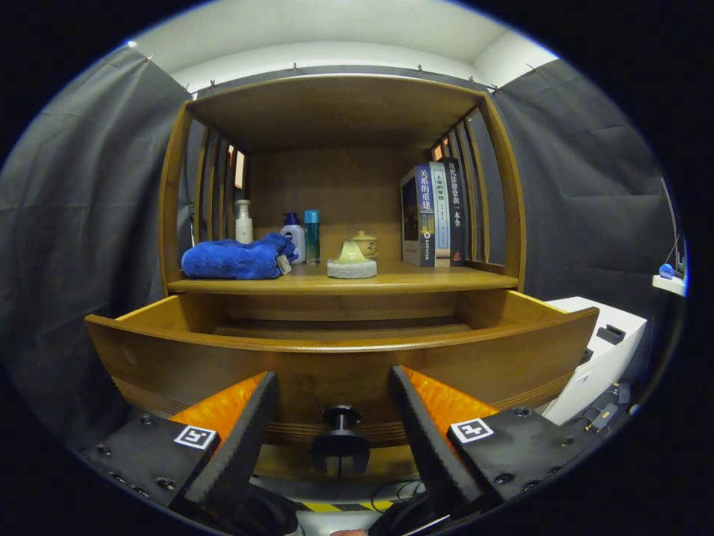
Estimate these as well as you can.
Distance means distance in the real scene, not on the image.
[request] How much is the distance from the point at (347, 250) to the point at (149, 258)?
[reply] 107.5 centimeters
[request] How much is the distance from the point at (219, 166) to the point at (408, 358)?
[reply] 58.1 centimeters
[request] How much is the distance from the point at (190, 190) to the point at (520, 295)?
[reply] 141.7 centimeters
